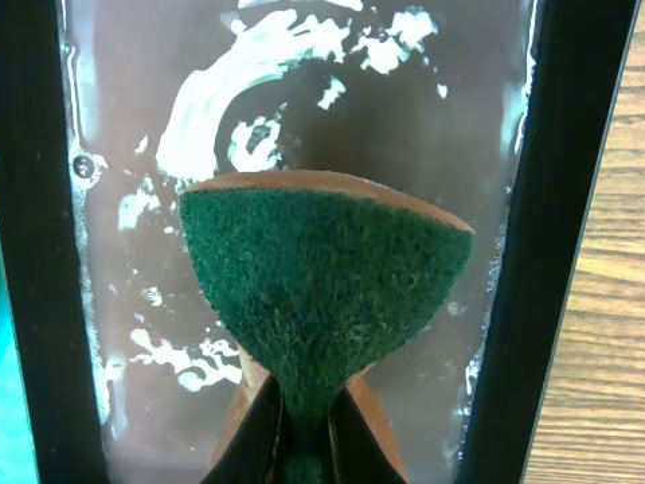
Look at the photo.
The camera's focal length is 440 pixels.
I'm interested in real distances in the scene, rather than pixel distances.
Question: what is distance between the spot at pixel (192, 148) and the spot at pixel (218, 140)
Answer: 11mm

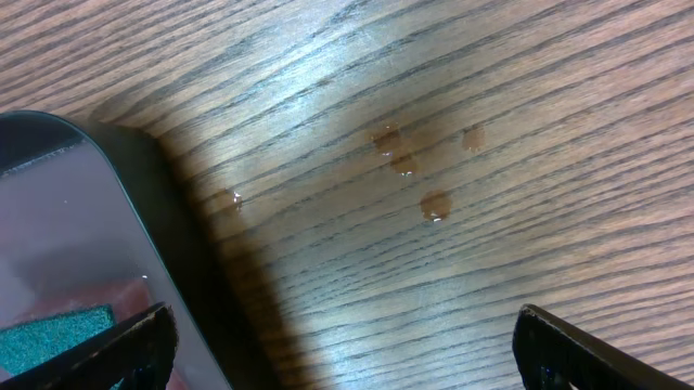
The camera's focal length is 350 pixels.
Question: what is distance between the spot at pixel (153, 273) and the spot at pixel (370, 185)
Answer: 106mm

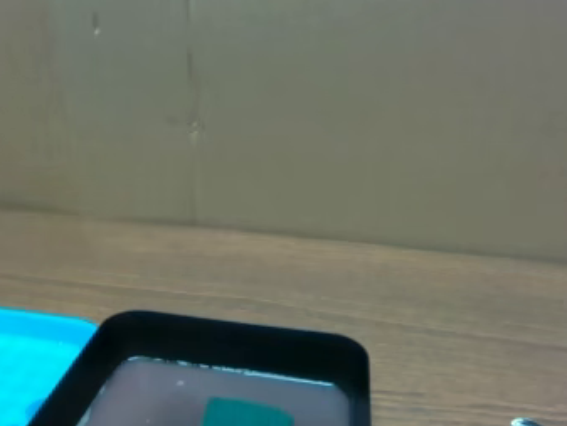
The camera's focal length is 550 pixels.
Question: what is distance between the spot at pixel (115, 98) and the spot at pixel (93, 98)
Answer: 26mm

